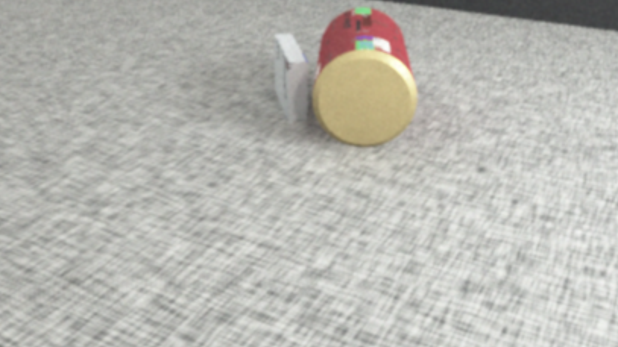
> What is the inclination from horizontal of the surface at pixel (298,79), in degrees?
90
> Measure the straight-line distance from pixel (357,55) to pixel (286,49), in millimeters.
88
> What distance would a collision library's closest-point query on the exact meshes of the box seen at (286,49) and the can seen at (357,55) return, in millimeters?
5
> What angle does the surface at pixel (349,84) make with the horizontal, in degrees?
90
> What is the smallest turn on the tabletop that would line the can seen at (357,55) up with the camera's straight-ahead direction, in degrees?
3
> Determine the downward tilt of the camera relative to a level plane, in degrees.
26
